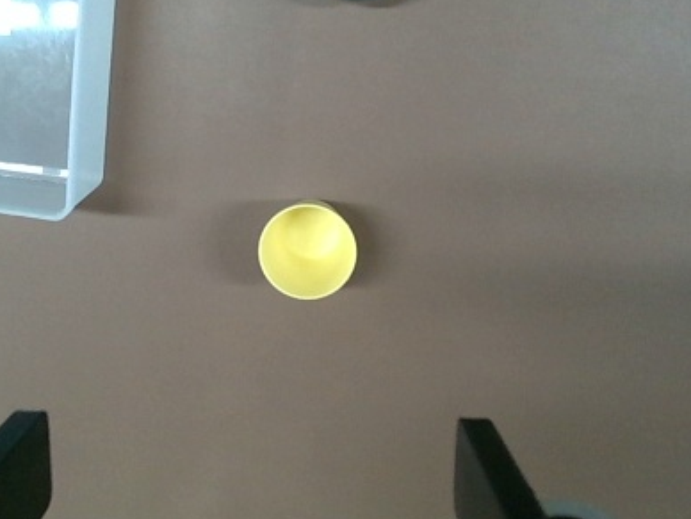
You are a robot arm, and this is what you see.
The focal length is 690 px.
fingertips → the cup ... 44.9 cm
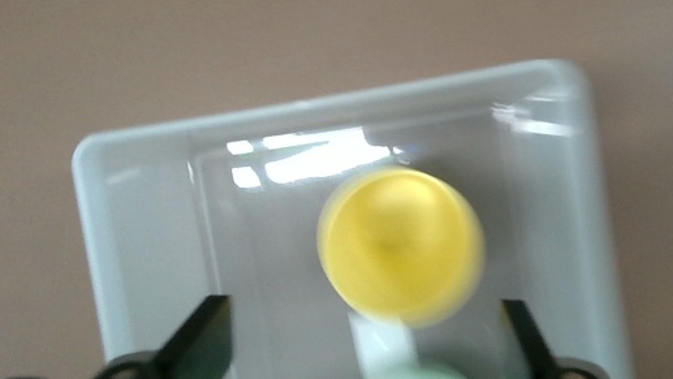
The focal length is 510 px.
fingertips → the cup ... 12.6 cm
